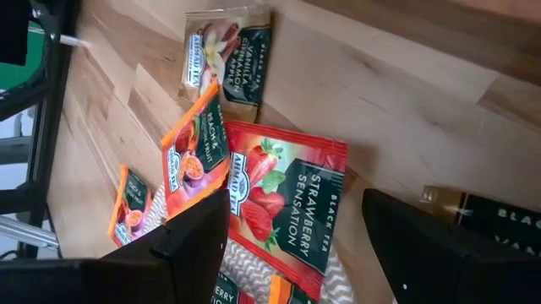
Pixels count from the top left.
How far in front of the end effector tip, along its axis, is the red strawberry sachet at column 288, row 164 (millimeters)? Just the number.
15
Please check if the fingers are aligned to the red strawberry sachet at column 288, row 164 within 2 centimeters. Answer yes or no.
Yes.
